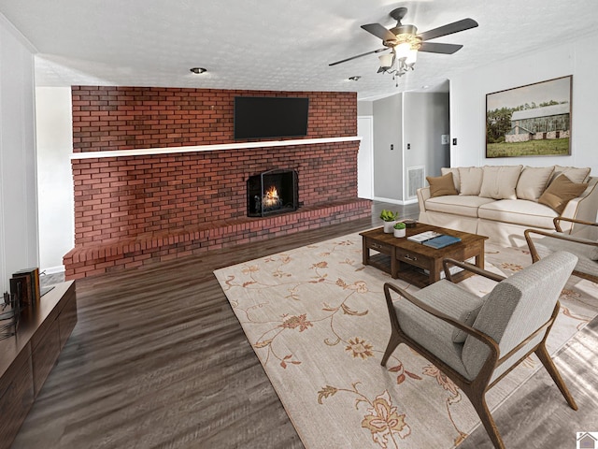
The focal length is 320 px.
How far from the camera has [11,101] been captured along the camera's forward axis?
8.11ft

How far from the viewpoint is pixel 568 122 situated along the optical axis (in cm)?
427

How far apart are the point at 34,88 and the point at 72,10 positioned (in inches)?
43.5

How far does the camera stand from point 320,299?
2.87 m

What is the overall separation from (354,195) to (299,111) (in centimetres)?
206

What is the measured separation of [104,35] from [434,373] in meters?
3.63

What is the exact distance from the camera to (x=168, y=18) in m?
2.54

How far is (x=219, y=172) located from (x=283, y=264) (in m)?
2.13

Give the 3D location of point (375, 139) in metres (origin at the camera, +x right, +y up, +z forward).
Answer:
(1.85, 2.06, 7.73)

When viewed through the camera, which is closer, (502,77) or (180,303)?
(180,303)

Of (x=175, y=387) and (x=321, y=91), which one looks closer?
(x=175, y=387)

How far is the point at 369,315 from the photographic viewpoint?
99.9 inches

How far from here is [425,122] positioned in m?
7.28

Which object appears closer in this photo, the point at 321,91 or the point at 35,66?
the point at 35,66

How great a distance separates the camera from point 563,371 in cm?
182

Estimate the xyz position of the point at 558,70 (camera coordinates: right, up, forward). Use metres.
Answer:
(3.52, 2.09, 4.31)

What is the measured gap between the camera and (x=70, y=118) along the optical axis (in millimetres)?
4172

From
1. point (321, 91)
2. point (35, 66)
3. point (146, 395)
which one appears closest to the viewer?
point (146, 395)

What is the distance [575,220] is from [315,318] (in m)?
2.86

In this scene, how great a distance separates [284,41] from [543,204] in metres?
3.63

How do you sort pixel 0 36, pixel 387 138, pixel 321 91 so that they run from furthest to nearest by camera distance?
pixel 387 138
pixel 321 91
pixel 0 36

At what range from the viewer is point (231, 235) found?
490 cm

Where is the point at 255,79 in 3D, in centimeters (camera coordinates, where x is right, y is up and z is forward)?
(-63, 209, 460)
